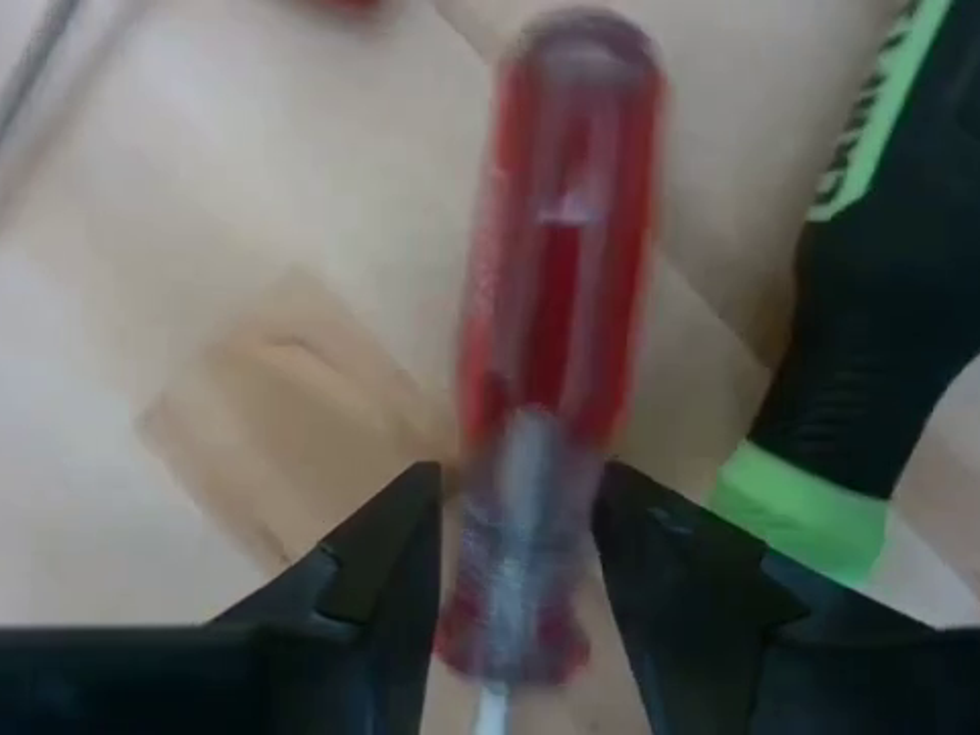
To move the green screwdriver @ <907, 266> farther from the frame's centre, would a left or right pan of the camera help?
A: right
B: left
B
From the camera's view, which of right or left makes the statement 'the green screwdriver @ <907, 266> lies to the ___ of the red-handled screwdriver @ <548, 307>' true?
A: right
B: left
A
